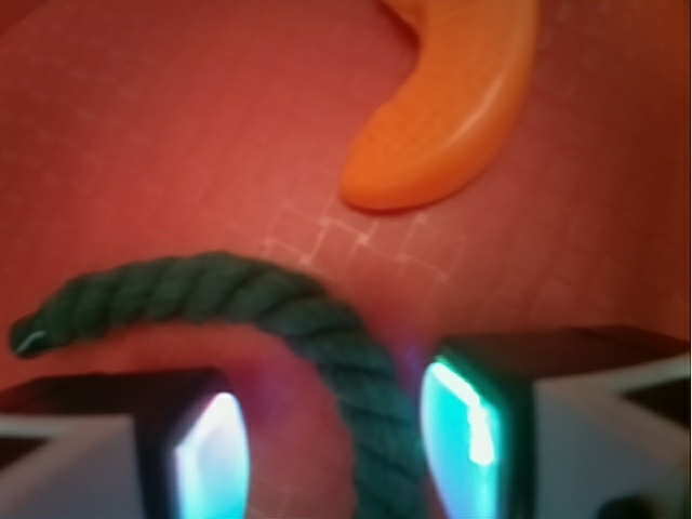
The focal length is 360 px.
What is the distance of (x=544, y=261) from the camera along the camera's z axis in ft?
0.214

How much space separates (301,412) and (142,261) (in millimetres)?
44

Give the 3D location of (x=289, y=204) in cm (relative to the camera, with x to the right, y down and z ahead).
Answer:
(-0.8, -1.2, 7.0)

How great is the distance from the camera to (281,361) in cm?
6.9

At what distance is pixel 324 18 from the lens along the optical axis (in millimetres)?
70

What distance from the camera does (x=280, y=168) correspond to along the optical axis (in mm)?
71

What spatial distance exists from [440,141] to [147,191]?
5.9 cm

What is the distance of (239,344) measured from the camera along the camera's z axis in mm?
70

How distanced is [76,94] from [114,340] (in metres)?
0.056

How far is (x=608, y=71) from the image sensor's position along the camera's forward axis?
0.064 m

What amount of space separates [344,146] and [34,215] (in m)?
0.071

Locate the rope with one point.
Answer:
[270, 313]

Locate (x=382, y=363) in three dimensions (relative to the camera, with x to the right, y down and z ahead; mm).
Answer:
(9, 17, 60)

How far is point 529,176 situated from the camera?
0.066m

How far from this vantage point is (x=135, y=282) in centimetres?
6.3
